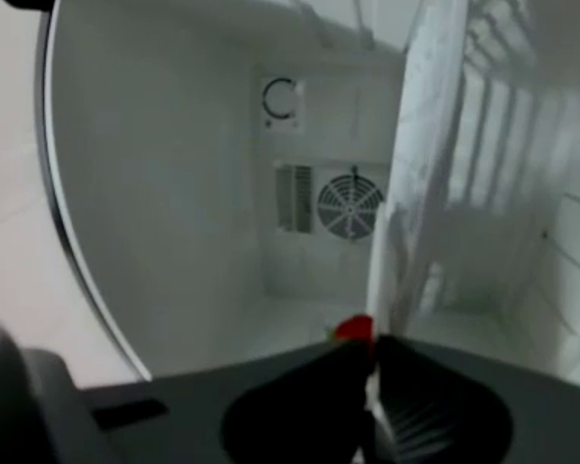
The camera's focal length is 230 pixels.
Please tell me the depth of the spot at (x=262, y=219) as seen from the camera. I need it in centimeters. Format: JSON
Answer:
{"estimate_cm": 32}
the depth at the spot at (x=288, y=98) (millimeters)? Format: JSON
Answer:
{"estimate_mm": 246}
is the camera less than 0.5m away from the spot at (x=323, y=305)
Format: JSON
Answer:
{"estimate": true}
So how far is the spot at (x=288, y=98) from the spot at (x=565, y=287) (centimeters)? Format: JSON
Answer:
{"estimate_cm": 38}
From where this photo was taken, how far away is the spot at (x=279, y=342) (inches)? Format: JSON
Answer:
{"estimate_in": 12}
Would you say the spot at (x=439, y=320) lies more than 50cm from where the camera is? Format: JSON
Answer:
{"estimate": false}
